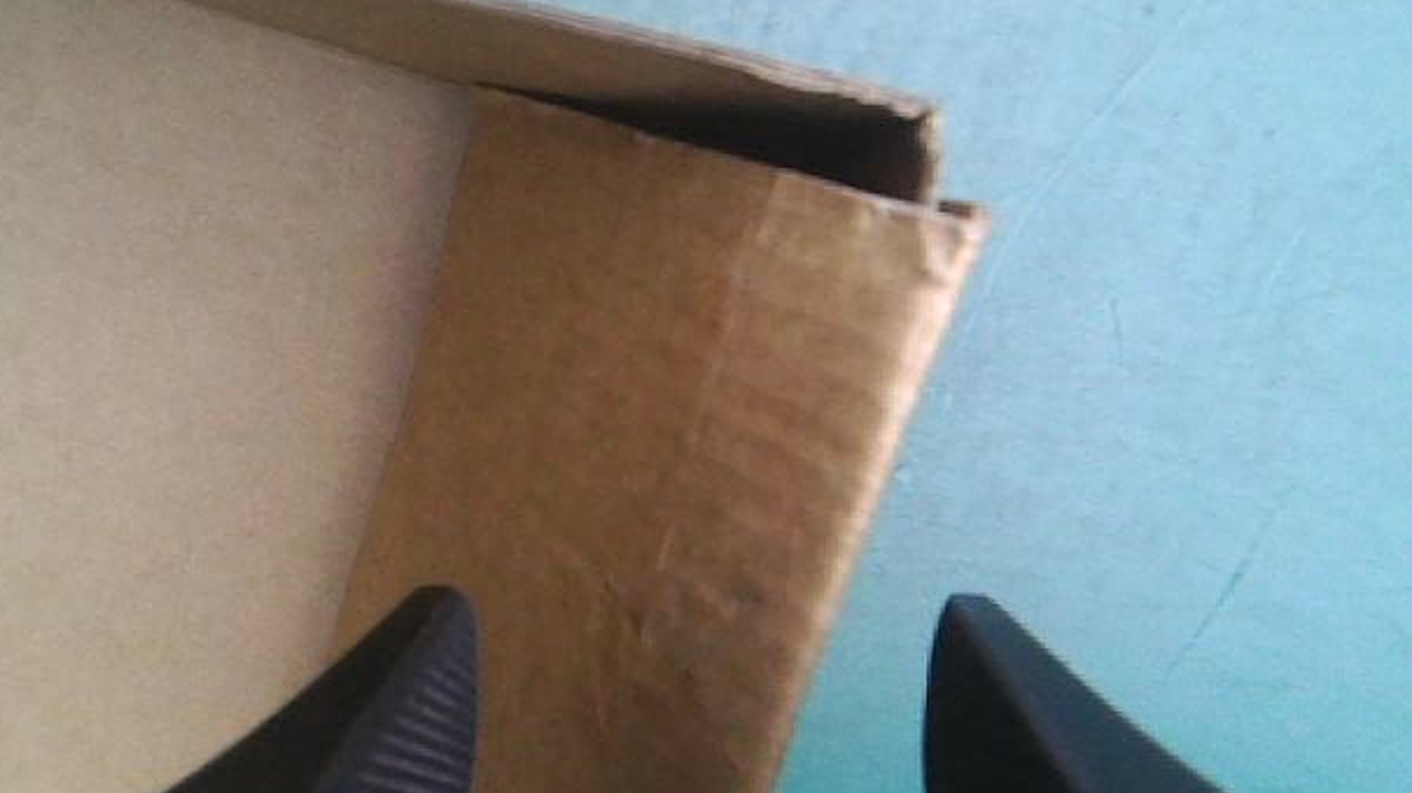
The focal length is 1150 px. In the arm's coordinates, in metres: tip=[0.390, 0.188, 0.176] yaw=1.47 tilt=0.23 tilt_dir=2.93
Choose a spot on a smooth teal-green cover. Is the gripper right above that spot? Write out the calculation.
Smooth teal-green cover: at (1172, 448)
Going straight down, the gripper lands at: (703, 673)
Gap right in the image ≈ 0.091 m
Gap up in the image ≈ 0.007 m
Image right, in the arm's axes = (cos(yaw), sin(yaw)) = (cos(1.47), sin(1.47)) = (0.101, 0.995)
Image up, in the arm's axes = (-sin(yaw), cos(yaw)) = (-0.995, 0.101)
Move = gap right × image right + gap up × image up = 0.091 × (0.101, 0.995) + 0.007 × (-0.995, 0.101) = (0.002, 0.091) m
Goal = tip + move = (0.390, 0.188) + (0.002, 0.091) = (0.392, 0.279) m
Length of the move = √(0.002² + 0.091²) = 0.091 m
Lined up (within 0.02 m)? 0.091 ≥ 0.02, so no
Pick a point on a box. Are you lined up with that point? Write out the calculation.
Box: at (369, 283)
Going straight down, the gripper lands at: (703, 673)
Gap right in the image ≈ -0.055 m
Gap up in the image ≈ 0.036 m
Image right, in the arm's axes = (cos(yaw), sin(yaw)) = (cos(1.47), sin(1.47)) = (0.101, 0.995)
Image up, in the arm's axes = (-sin(yaw), cos(yaw)) = (-0.995, 0.101)
Move = gap right × image right + gap up × image up = -0.055 × (0.101, 0.995) + 0.036 × (-0.995, 0.101) = (-0.041, -0.051) m
Goal = tip + move = (0.390, 0.188) + (-0.041, -0.051) = (0.349, 0.137) m
Length of the move = √((-0.041)² + (-0.051)²) = 0.065 m
Lined up (within 0.02 m)? 0.065 ≥ 0.02, so no
